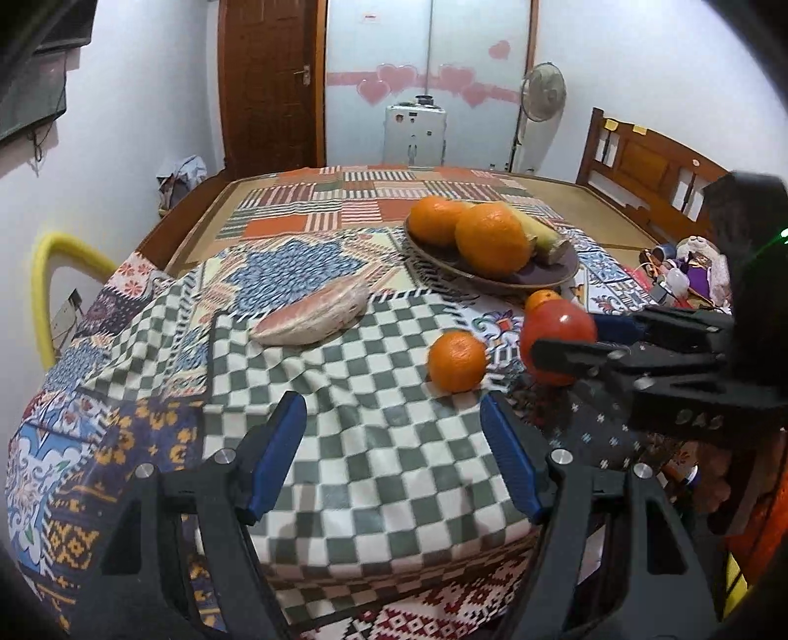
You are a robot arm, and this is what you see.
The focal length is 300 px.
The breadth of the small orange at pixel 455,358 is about 35 mm.
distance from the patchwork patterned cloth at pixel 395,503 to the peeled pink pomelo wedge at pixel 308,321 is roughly 131 mm
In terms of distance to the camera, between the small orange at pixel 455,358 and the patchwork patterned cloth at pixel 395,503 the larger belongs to the small orange.
